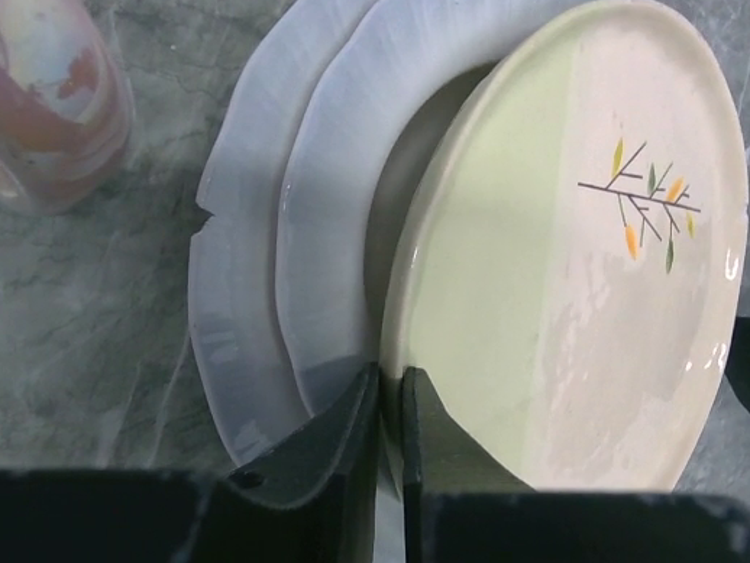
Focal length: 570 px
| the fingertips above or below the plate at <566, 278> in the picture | Below |
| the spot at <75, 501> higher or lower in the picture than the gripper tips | Lower |
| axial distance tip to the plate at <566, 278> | 47 millimeters |
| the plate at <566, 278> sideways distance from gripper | Right 55 millimeters |
